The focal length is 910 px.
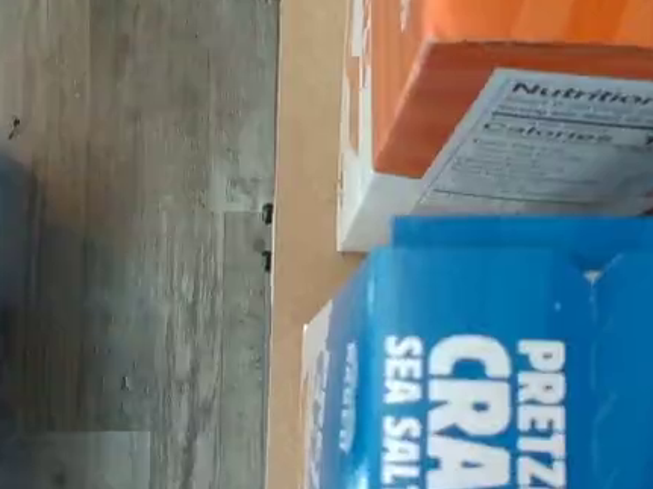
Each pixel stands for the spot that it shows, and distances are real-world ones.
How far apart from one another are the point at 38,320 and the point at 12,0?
14.49 inches

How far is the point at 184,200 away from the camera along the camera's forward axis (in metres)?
1.048

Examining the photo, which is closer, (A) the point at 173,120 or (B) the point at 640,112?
(B) the point at 640,112

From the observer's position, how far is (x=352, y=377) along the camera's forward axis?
0.131 meters

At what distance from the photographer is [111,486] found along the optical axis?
996mm

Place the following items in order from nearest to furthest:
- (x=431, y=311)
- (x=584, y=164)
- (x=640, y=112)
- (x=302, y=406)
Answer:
(x=431, y=311), (x=640, y=112), (x=584, y=164), (x=302, y=406)

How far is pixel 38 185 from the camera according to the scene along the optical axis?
1040 mm

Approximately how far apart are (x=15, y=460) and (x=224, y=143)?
0.415m

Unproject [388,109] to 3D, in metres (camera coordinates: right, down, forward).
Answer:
(0.011, -0.025, 0.168)

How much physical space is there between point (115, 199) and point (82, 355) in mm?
177

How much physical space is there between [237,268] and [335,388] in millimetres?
892

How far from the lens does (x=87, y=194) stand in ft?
3.419

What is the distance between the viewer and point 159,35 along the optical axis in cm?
107.4

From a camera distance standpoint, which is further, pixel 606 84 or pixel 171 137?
pixel 171 137

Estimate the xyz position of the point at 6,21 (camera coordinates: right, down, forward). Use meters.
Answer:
(-0.364, -0.254, 1.066)

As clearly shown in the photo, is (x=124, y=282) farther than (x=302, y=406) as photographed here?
Yes

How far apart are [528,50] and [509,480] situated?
5.8cm

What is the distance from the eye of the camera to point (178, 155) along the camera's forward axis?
1055 millimetres

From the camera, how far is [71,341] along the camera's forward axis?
101.7 centimetres

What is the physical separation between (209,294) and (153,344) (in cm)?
8.2

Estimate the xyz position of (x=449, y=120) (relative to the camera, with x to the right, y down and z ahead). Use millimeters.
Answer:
(21, -22, 158)

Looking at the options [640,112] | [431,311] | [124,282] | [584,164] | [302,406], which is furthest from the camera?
[124,282]

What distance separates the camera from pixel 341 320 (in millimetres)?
158
